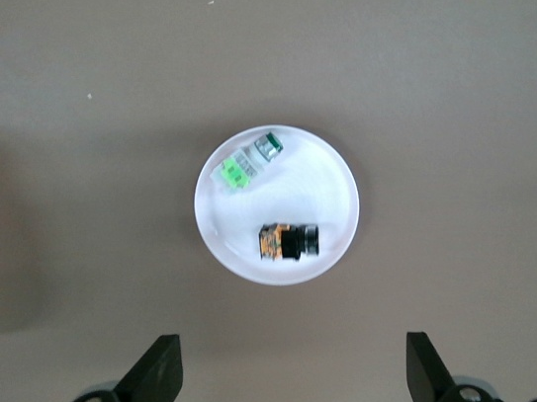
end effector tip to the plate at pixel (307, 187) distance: 0.287 metres
